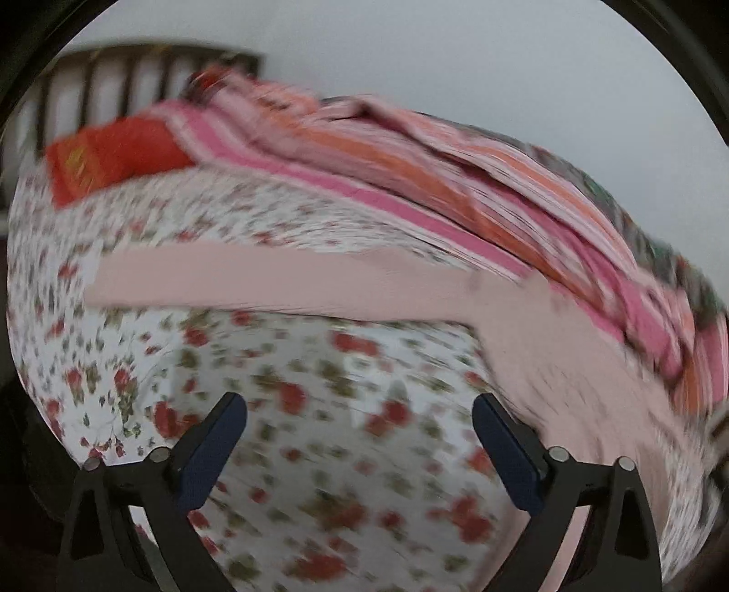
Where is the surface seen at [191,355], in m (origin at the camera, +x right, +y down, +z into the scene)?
(-0.109, 0.025, 0.157)

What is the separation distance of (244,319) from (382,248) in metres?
0.204

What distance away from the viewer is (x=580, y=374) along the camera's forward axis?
27.0cm

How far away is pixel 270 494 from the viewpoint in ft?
0.385

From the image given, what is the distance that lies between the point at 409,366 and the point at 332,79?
93.3 cm

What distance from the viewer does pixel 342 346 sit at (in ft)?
0.657

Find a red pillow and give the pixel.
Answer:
(114, 160)

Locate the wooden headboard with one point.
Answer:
(91,91)

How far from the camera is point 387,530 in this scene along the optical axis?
12.1cm

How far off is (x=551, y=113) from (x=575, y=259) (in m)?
0.450

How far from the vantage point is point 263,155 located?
1.632ft

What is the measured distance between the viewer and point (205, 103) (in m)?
0.439

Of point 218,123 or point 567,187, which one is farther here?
point 218,123

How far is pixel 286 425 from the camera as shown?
147 mm

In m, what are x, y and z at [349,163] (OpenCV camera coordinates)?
(-0.021, -0.296, 0.482)

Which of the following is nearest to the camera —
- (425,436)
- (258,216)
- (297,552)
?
(297,552)

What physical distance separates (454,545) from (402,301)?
0.213 metres

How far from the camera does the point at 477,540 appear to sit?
0.122m
